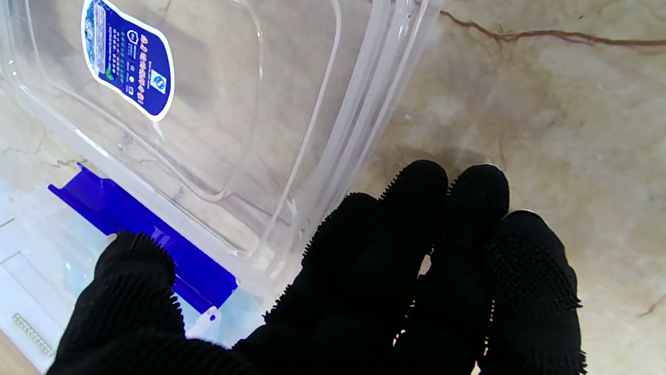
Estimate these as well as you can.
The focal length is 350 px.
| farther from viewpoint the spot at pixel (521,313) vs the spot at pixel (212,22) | The spot at pixel (212,22). |
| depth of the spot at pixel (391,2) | 109 millimetres. |
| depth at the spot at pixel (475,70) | 105 millimetres. |
